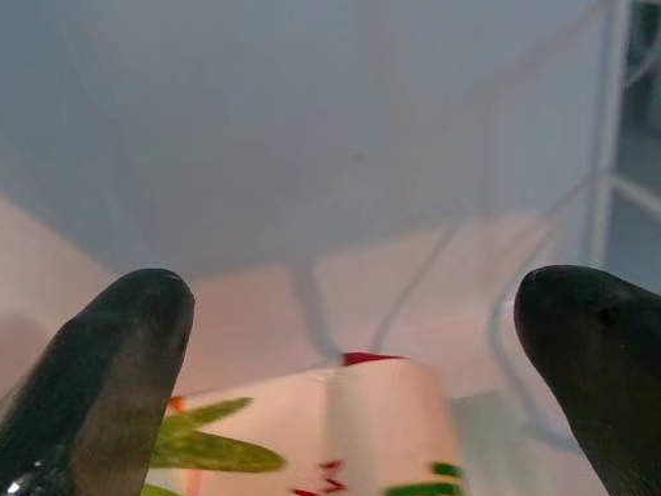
1. Is point column 284, row 299 less than 0.11 m away from where the picture was taken? Yes or no?
No.
2. Could you check which is nearer to the camera, point column 159, row 291 or point column 346, row 141?
Point column 159, row 291.
3. please estimate depth for point column 346, row 80
No need to be exact.
Approx. 0.19 m.
4. At what distance from the camera does point column 449, row 86 appear? No need to be exact.
Approx. 0.20 m.
5. Tell me the distance from the viewpoint to point column 416, row 303. No need to be exact.
Approx. 0.24 m.
6. How far is point column 449, row 86 located from point column 159, row 291? No need to be exact.
Approx. 0.15 m.
7. Can you estimate how far point column 346, row 80 is from point column 346, row 141? No need to be exact.
Approx. 0.02 m.
